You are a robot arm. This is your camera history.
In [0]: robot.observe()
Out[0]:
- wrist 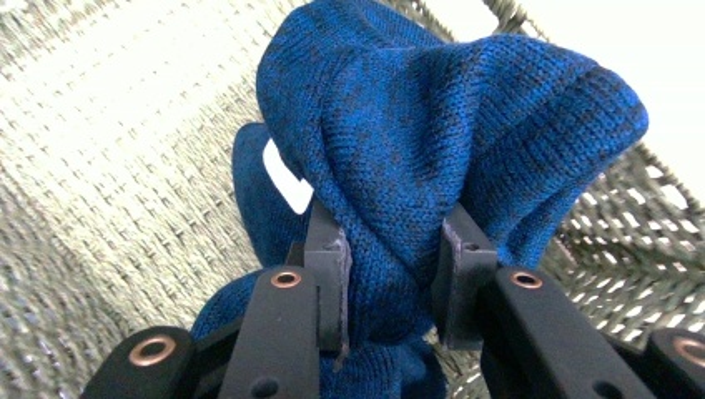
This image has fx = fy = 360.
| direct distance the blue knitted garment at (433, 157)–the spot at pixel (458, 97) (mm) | 15 |
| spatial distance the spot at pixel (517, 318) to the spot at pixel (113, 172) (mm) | 260 |
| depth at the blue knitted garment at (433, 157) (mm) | 86 |
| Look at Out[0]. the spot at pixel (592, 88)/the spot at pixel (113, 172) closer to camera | spot at pixel (592, 88) |
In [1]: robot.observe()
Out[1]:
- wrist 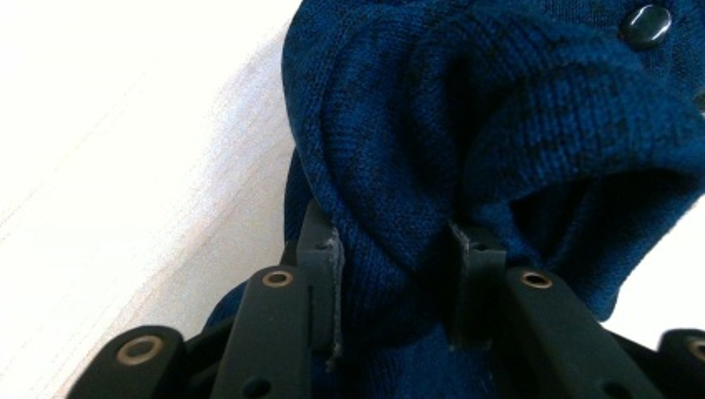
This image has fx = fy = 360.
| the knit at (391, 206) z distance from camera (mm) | 85 |
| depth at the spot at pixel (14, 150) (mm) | 130 |
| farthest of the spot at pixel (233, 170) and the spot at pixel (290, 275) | spot at pixel (233, 170) |
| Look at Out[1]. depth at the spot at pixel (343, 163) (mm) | 85 |
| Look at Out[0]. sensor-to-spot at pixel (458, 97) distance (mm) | 83 |
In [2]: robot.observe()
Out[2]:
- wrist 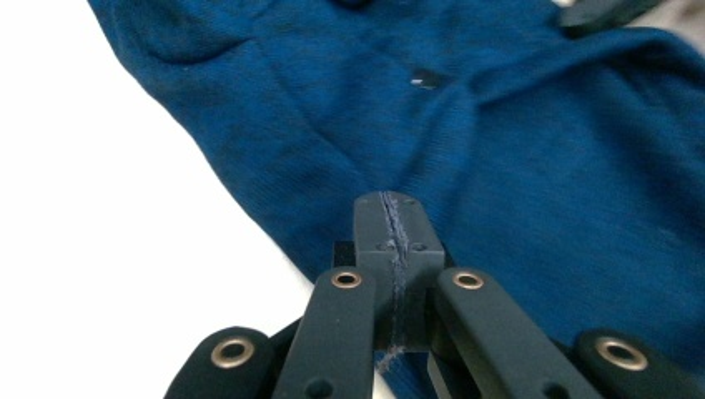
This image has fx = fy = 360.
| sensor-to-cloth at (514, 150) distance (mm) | 176 |
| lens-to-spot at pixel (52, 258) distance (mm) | 149 |
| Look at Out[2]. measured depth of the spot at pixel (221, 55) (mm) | 182 |
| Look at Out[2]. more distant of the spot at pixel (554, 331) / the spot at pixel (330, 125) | spot at pixel (330, 125) |
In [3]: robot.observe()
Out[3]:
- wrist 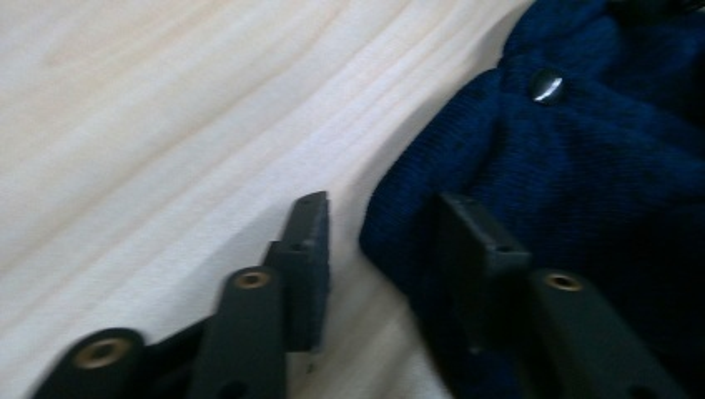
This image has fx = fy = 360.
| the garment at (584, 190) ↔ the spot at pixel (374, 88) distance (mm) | 77 |
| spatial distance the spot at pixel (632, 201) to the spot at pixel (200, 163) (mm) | 127 |
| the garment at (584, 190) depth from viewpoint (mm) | 99 |
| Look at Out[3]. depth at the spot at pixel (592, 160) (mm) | 100 |
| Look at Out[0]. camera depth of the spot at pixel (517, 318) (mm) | 60 |
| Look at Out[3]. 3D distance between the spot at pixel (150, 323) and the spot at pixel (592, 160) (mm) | 134 |
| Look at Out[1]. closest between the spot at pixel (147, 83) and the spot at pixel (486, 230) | spot at pixel (486, 230) |
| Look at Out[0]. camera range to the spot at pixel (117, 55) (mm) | 245 |
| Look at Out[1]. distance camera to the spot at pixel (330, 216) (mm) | 89 |
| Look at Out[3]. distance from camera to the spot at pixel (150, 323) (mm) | 103 |
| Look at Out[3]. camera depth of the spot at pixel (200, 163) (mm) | 119 |
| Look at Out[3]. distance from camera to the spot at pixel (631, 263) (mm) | 92 |
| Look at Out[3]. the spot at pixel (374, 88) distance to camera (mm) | 136 |
